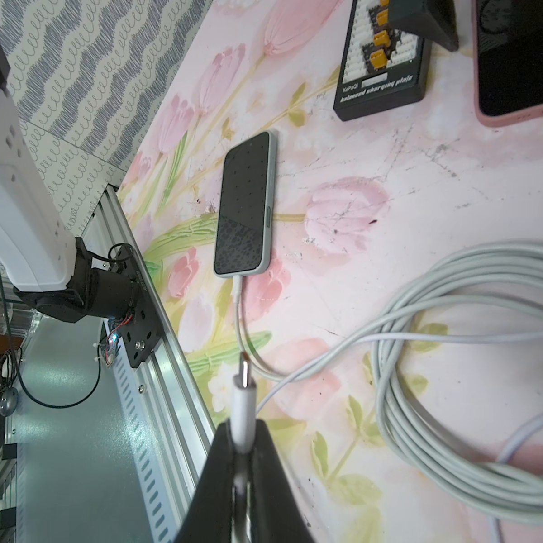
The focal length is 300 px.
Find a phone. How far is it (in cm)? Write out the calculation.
Position in the image: (244, 232)
Edges: (240, 275), (252, 137)
Size in pixels = √((252 - 240)² + (275 - 137)²) = 139 px
Physical size ≈ 15.0 cm
Distance from the camera = focal length × physical size / size in pixels = 300 × 15.0 / 139 = 32.4 cm
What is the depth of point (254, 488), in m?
0.069
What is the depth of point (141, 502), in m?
0.342
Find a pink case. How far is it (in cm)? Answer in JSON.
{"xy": [530, 114], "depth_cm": 18.2}
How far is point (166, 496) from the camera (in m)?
0.319
